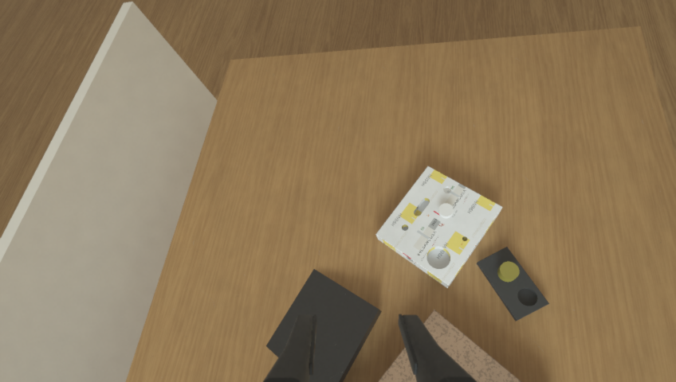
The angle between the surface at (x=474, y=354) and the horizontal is 0 deg.
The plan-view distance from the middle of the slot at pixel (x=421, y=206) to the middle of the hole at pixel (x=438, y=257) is 67 mm.
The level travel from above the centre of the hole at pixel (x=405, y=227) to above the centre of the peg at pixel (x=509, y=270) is 125 mm.
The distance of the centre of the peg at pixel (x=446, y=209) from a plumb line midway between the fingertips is 158 mm.
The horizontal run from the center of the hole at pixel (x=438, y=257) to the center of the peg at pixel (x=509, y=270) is 76 mm.
